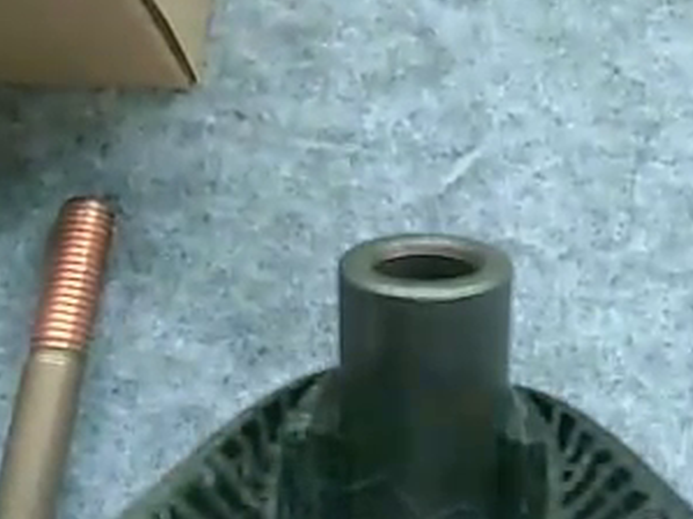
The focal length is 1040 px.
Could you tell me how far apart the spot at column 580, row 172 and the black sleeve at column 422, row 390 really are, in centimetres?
9.6 cm
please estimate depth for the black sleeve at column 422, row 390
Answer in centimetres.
10.9 cm
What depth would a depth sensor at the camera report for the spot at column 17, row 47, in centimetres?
19.1 cm
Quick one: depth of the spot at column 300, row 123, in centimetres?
20.1 cm
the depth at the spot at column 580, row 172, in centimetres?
19.2 cm
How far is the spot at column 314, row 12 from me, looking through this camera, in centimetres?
20.7 cm
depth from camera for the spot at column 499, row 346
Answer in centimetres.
11.0 cm
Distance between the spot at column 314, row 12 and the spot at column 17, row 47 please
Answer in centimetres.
5.4 cm
